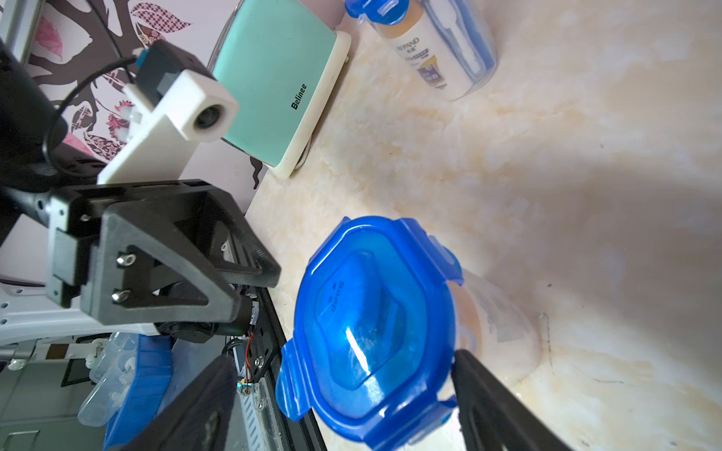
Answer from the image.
From where the picture was taken, the spot at pixel (292, 122) is about 48 centimeters away.
The spot at pixel (277, 419) has a depth from the camera of 36 centimeters.
The actual distance between the spot at pixel (324, 446) and the spot at pixel (398, 412) is close to 27 centimeters.
The spot at pixel (398, 412) is at a depth of 10 centimeters.
From the viewpoint of this photo, the spot at pixel (147, 99) is 14 centimeters away.
